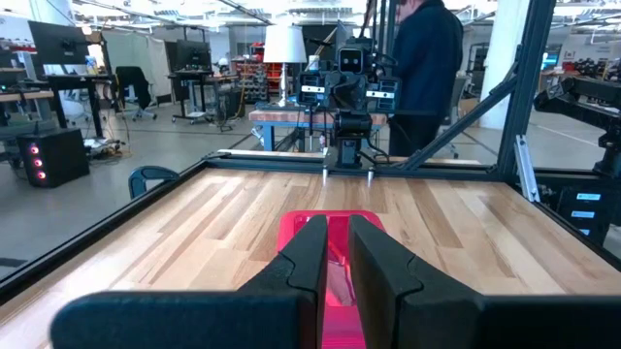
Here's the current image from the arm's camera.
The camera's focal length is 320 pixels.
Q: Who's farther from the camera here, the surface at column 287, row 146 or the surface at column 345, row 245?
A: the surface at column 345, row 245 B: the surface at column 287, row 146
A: B
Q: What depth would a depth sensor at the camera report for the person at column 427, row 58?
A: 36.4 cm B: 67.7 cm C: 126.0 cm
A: C
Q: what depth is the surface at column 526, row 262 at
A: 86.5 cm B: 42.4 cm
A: B
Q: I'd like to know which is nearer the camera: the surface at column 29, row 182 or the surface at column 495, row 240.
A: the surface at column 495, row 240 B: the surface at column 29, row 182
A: A
